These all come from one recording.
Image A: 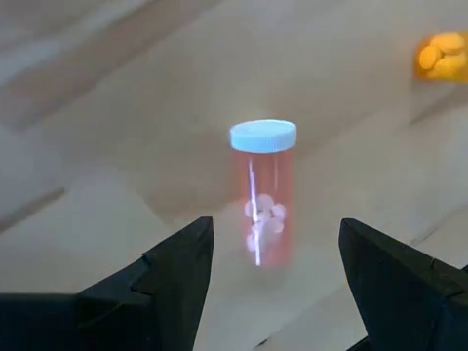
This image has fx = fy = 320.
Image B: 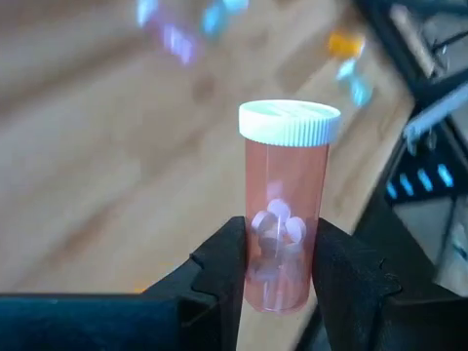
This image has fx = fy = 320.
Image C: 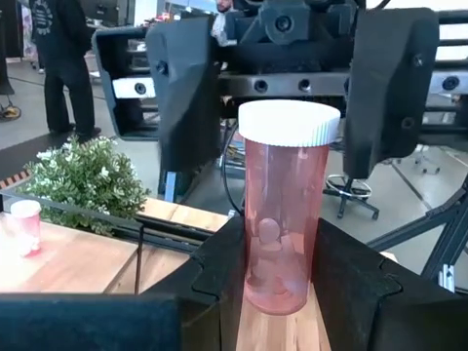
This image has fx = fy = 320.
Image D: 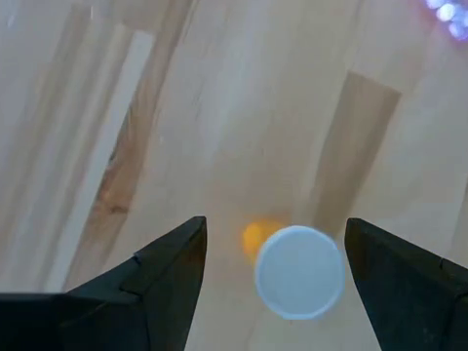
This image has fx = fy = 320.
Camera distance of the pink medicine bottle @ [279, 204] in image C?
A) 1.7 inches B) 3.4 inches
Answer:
B) 3.4 inches
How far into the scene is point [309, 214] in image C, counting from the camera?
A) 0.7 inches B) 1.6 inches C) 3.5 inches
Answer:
C) 3.5 inches
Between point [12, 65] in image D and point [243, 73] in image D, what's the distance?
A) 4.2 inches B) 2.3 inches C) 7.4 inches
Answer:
A) 4.2 inches
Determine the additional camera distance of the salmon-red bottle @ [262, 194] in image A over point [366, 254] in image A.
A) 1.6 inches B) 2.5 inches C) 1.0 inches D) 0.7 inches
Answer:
B) 2.5 inches
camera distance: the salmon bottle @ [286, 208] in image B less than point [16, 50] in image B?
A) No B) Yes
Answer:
B) Yes
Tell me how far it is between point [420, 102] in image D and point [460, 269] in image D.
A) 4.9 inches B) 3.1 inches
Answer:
A) 4.9 inches
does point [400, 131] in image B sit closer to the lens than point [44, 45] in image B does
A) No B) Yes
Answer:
A) No
